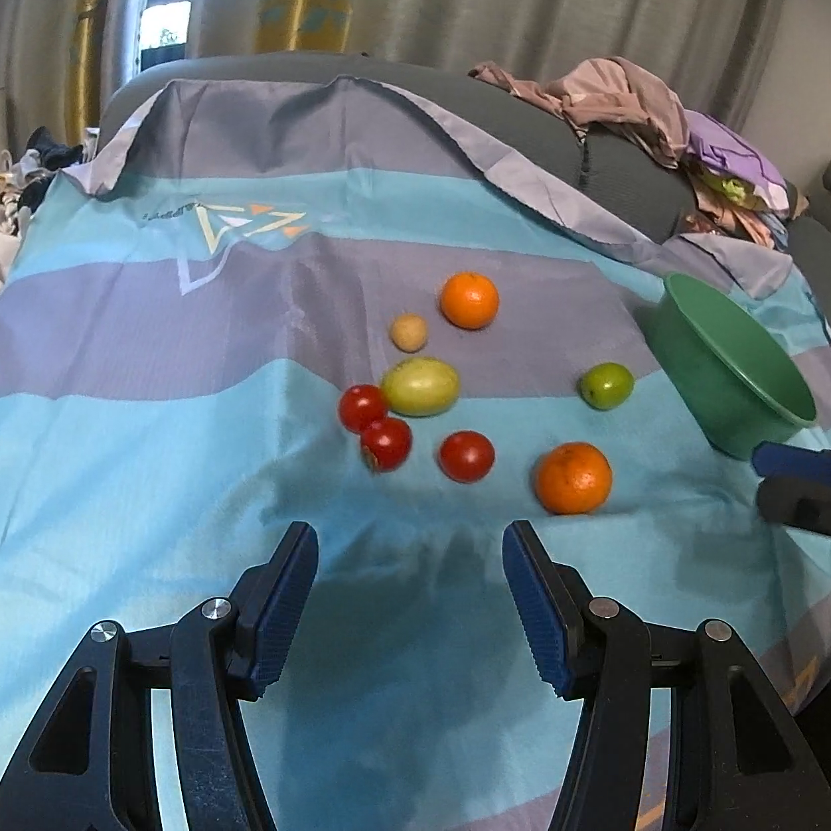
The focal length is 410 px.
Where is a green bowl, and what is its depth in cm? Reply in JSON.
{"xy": [739, 383], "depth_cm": 23.2}
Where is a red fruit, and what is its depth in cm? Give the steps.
Position in the image: (385, 439)
Edges: (385, 417), (385, 471)
Size in the image = 471 − 417 = 54 px
Physical size ≈ 2.7 cm
Distance = focal length × physical size ÷ size in the image = 410 × 2.7 ÷ 54 = 20.5 cm
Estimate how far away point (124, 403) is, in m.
0.199
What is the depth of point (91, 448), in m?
0.175
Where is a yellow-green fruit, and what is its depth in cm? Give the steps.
Position in the image: (418, 385)
Edges: (380, 386), (459, 386)
Size in the image = 459 − 380 = 79 px
Physical size ≈ 4.6 cm
Distance = focal length × physical size ÷ size in the image = 410 × 4.6 ÷ 79 = 23.9 cm
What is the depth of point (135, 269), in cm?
28.0
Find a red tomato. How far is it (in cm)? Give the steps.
Position in the image: (466, 454)
Edges: (438, 456), (494, 456)
Size in the image = 494 − 438 = 56 px
Physical size ≈ 3.0 cm
Distance = focal length × physical size ÷ size in the image = 410 × 3.0 ÷ 56 = 22.0 cm
